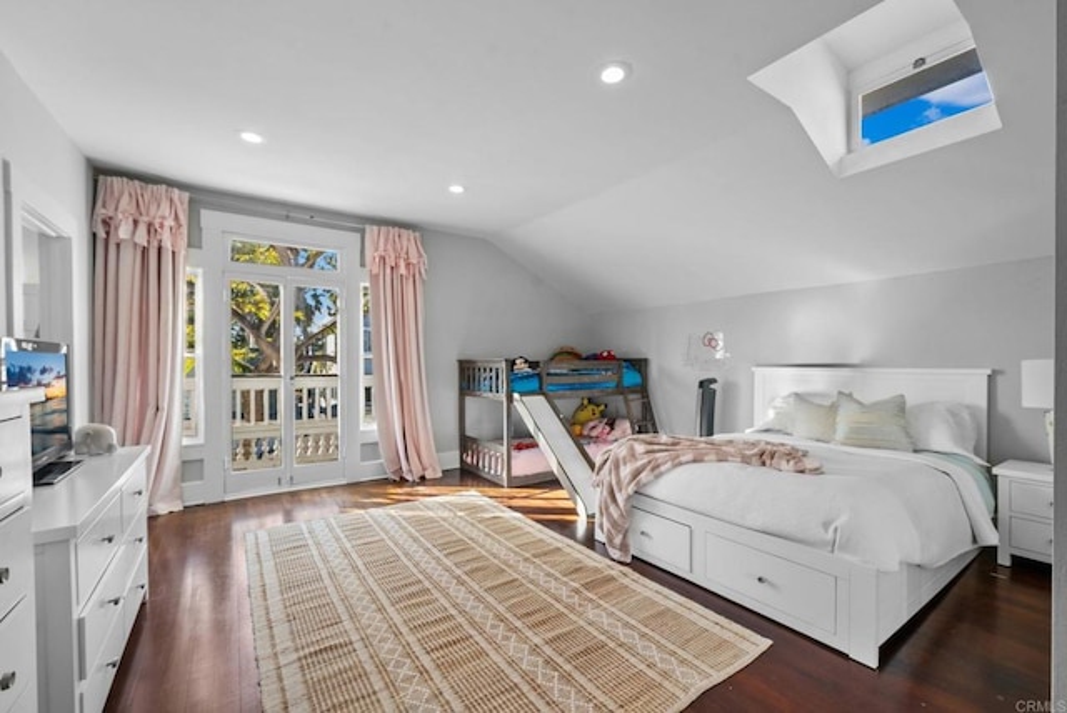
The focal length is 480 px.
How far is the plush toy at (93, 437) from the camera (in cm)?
226.4
